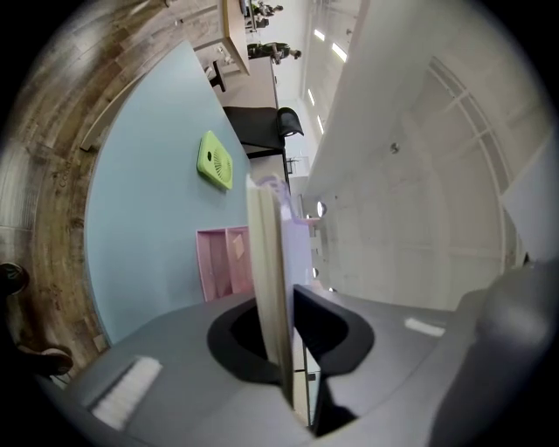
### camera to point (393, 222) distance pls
9.0 feet

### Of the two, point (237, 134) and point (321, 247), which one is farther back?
point (321, 247)

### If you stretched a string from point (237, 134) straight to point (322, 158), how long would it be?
12.2 feet

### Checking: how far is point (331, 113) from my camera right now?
7.4 feet

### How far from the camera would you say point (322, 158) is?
12.4 feet

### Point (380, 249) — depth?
10.8 feet

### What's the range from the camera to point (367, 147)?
9.5 feet

